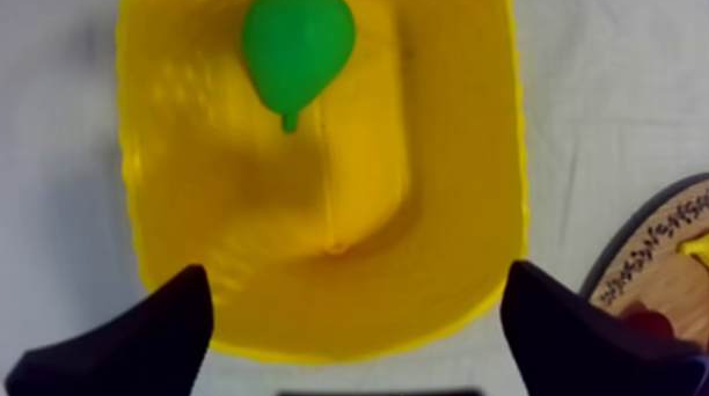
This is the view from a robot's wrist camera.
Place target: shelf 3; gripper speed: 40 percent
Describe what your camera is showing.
Seen from above, a green teardrop-shaped object sits in a yellow container on a pale surface, with part of a patterned wooden board nearby and my gripper's fingers at the bottom.
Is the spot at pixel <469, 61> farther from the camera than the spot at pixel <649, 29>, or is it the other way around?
The spot at pixel <649, 29>
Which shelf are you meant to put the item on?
The item should go on shelf 3.
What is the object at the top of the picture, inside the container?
It is a smooth green object with a rounded body that narrows to a small stub.
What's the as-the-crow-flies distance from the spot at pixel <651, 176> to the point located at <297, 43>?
~30.4 cm
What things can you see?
I can see a yellow container, a green teardrop-shaped object, part of a round wooden board with a dark rim, a red object, a yellow object and dark gripper fingers.
